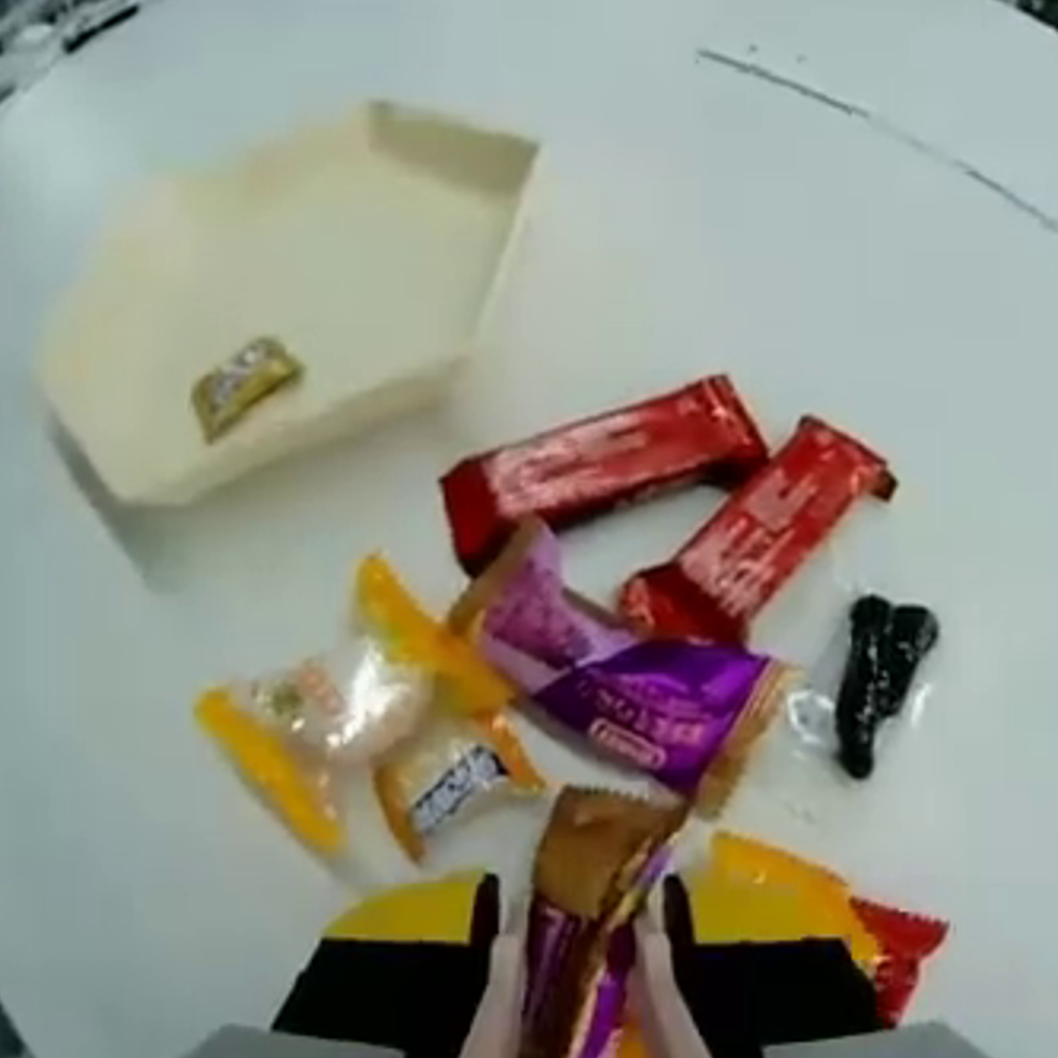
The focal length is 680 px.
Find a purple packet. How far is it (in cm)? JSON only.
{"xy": [678, 706], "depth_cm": 15.4}
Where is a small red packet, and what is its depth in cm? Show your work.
Position in the image: (748, 548)
Endpoints: (723, 506), (788, 576)
Size in the image = √((788 - 723)² + (576 - 506)²) = 96 px
Real size ≈ 2.6 cm
Distance from the camera = focal length · real size / size in the image = 680 · 2.6 / 96 = 18.4 cm
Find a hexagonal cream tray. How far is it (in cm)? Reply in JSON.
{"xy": [354, 243], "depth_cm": 24.3}
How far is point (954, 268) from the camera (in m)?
0.241
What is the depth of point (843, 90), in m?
0.309
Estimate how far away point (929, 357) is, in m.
0.219
